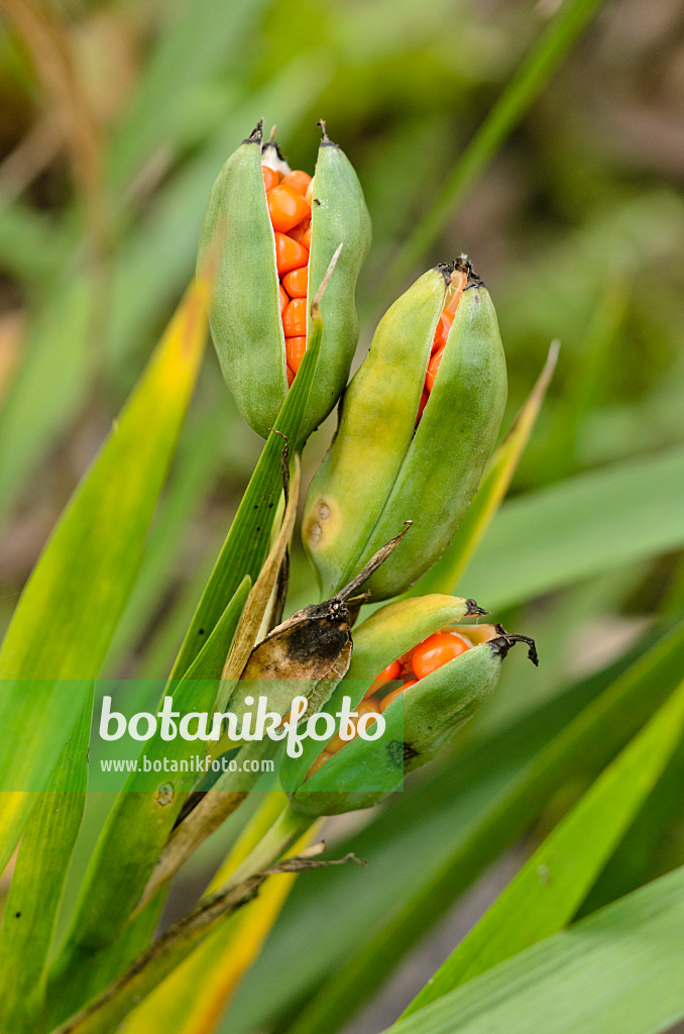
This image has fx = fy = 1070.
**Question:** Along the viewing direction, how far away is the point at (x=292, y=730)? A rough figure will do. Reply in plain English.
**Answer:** 147mm or so.

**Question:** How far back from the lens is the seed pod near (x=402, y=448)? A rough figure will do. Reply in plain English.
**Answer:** Roughly 145mm from the viewpoint.

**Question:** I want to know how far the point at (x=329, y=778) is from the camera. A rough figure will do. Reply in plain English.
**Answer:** Depth: 146mm.

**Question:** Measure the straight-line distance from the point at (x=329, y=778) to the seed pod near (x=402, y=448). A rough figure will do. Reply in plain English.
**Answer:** Looks like 46mm.

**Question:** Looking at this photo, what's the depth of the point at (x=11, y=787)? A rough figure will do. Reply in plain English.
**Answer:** Approximately 141mm.

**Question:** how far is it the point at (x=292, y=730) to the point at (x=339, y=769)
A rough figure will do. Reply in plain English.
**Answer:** About 8mm apart.

